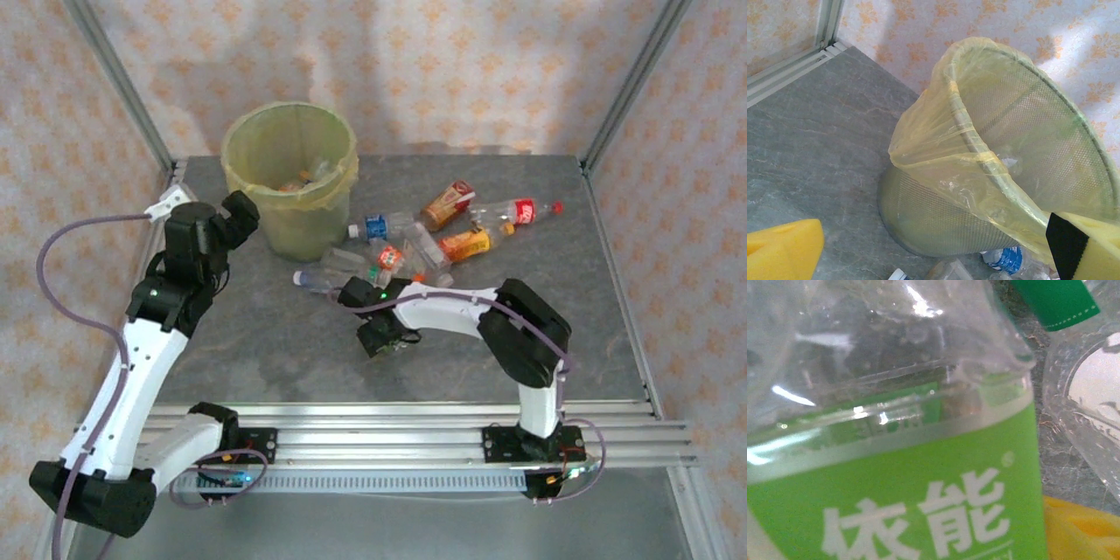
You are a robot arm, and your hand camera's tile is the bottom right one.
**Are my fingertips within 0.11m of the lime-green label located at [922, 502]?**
Yes.

